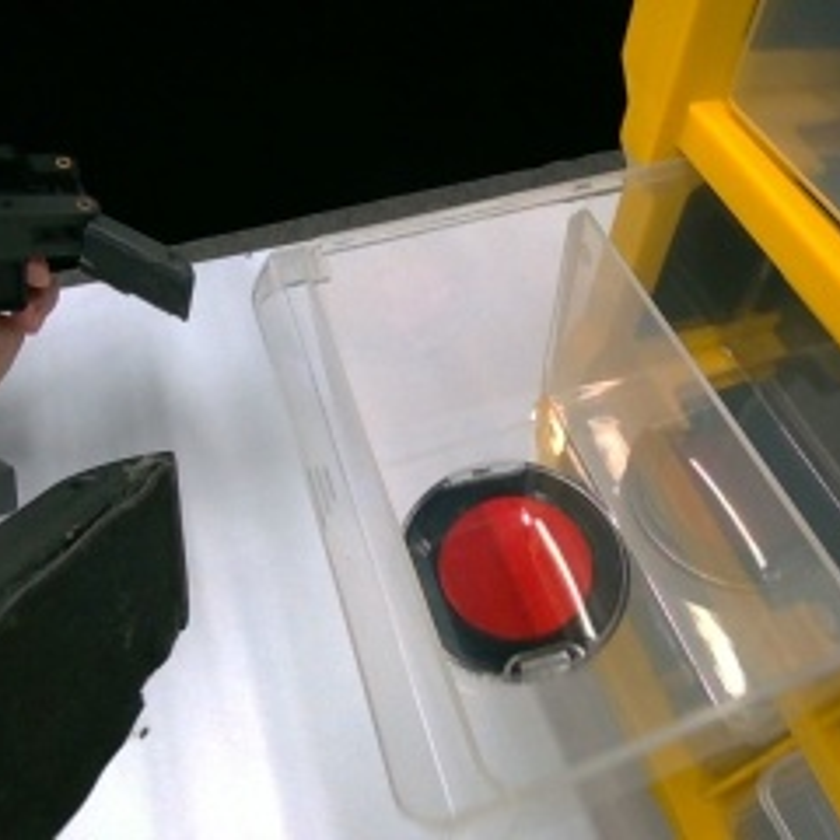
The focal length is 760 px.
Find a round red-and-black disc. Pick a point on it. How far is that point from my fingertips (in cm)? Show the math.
Where the fingertips would meet: pixel (538, 464), depth ≈ 11.2 cm
Round red-and-black disc: pixel (512, 537), depth ≈ 20.6 cm
Ahead = object depth − fingertip depth = 20.6 − 11.2 = 9.4 cm
Right of the fingertips ≈ 0.0 cm
Down from the fingertips ≈ 2.5 cm
Straight-line distance = √(ahead² + right² + down²) = √(9.4² + 0.0² + 2.5²) = 9.7 cm
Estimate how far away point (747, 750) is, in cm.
23.1
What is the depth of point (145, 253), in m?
0.266
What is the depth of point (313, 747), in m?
0.290
